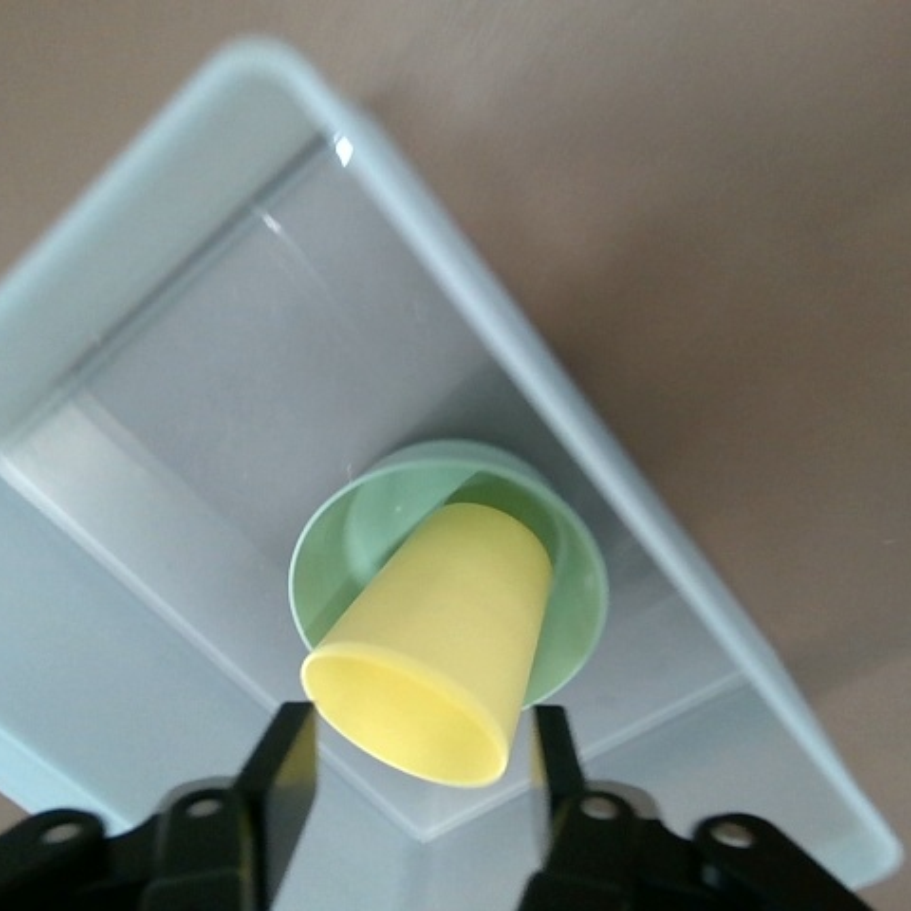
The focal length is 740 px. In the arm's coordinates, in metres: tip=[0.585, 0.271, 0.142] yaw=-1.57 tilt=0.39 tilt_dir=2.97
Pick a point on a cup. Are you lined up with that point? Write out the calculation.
Cup: at (435, 636)
Where the gripper would land: (466, 462)
Gap right in the picture ≈ -0.003 m
Gap up in the picture ≈ -0.013 m
Picture right, in the arm's axes = (cos(yaw), sin(yaw)) = (cos(-1.57), sin(-1.57)) = (0.001, -1.000)
Picture up, in the arm's axes = (-sin(yaw), cos(yaw)) = (1.000, 0.001)
Move = gap right * picture right + gap up * picture up = -0.003 * (0.001, -1.000) + (-0.013) * (1.000, 0.001) = (-0.013, 0.003) m
Goal = tip + move = (0.585, 0.271) + (-0.013, 0.003) = (0.572, 0.274) m
Distance to move = sqrt((-0.013)^2 + 0.003^2) = 0.013 m
Lined up (within 0.02 m)? 0.013 < 0.02, so yes
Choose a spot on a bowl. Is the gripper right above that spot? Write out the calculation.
Bowl: at (348, 541)
Where the gripper would land: (466, 462)
Gap right in the picture ≈ -0.051 m
Gap up in the picture ≈ -0.041 m
Picture right, in the arm's axes = (cos(yaw), sin(yaw)) = (cos(-1.57), sin(-1.57)) = (0.001, -1.000)
Picture up, in the arm's axes = (-sin(yaw), cos(yaw)) = (1.000, 0.001)
Move = gap right * picture right + gap up * picture up = -0.051 * (0.001, -1.000) + (-0.041) * (1.000, 0.001) = (-0.041, 0.051) m
Goal = tip + move = (0.585, 0.271) + (-0.041, 0.051) = (0.544, 0.322) m
Distance to move = sqrt((-0.041)^2 + 0.051^2) = 0.065 m
Lined up (within 0.02 m)? 0.065 >= 0.02, so no
